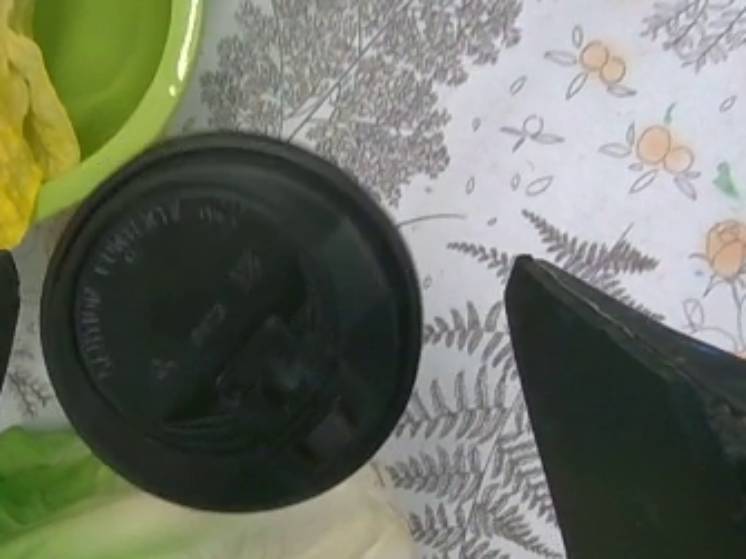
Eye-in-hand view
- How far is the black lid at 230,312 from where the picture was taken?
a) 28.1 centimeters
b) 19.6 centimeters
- b) 19.6 centimeters
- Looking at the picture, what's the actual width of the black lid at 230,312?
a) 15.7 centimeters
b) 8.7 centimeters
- b) 8.7 centimeters
